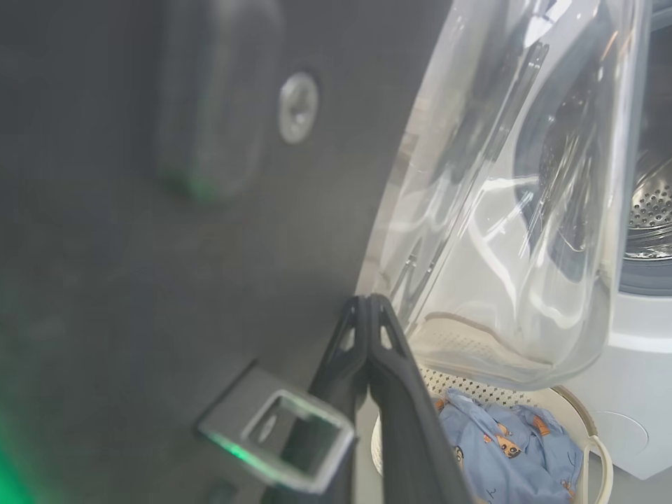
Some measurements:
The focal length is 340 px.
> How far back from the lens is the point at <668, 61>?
29.4 cm
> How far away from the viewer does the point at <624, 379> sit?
44.0 cm
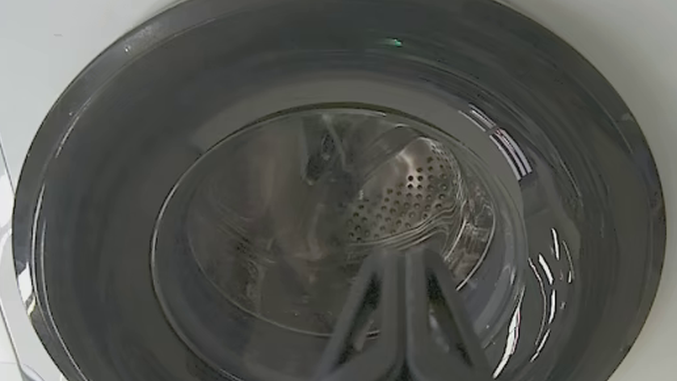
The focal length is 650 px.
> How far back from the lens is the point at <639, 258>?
45.3 cm
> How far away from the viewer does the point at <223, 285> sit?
53.2 cm
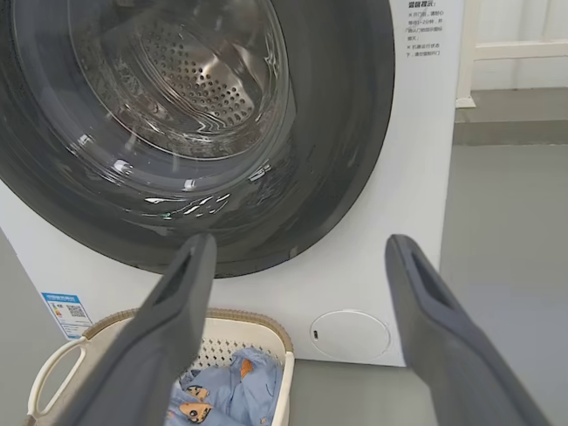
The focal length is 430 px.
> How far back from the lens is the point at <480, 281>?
74.0 cm
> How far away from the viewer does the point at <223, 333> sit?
58.2 cm
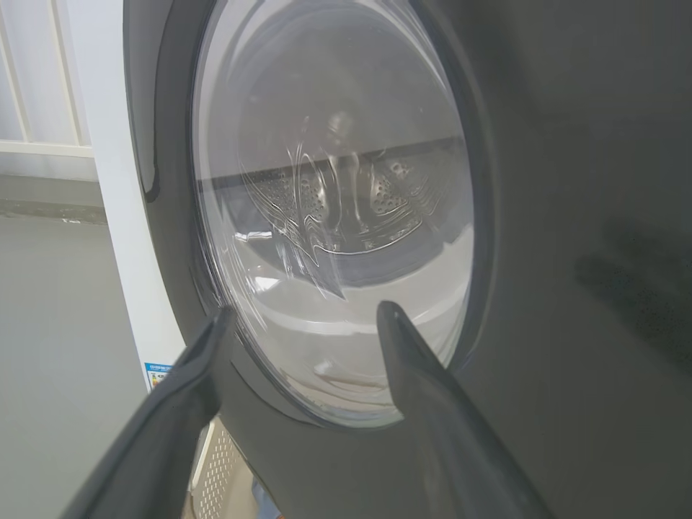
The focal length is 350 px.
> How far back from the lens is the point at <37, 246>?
97.8 cm
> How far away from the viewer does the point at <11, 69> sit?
91.3 cm
